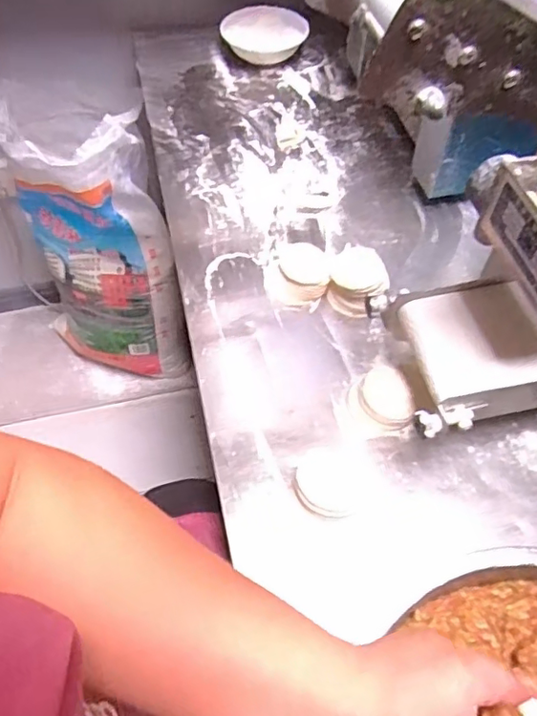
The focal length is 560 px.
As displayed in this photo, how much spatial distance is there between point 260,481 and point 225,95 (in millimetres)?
749

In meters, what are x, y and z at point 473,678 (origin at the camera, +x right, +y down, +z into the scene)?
(0.100, 0.157, 0.274)

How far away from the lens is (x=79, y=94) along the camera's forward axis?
1239 mm

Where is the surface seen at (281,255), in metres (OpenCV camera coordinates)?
(0.019, -0.148, 0.806)

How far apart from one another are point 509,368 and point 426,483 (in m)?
0.157

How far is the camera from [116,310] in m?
1.421

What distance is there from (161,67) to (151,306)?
0.546m

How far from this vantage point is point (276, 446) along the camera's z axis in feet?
2.121

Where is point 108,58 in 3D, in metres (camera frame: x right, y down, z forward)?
(-0.341, -0.639, 1.196)

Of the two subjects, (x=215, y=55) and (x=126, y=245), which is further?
(x=126, y=245)

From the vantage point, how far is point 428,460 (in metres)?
0.643

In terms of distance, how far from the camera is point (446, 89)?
11.20 inches

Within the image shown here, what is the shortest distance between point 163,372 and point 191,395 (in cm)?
10.1

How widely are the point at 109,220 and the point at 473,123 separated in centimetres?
75.3

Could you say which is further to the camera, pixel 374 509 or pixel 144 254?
pixel 144 254

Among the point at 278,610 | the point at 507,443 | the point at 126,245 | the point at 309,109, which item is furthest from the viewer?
the point at 126,245

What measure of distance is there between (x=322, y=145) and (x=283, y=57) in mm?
242

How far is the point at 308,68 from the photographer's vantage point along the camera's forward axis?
109.7 centimetres

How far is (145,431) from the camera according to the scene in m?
1.609

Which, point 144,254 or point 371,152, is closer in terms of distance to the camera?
point 371,152

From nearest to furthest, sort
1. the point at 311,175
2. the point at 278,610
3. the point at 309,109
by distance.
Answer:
the point at 278,610
the point at 311,175
the point at 309,109

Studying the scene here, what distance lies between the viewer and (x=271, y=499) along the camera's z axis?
60.9 centimetres

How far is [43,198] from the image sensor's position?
1.192 m
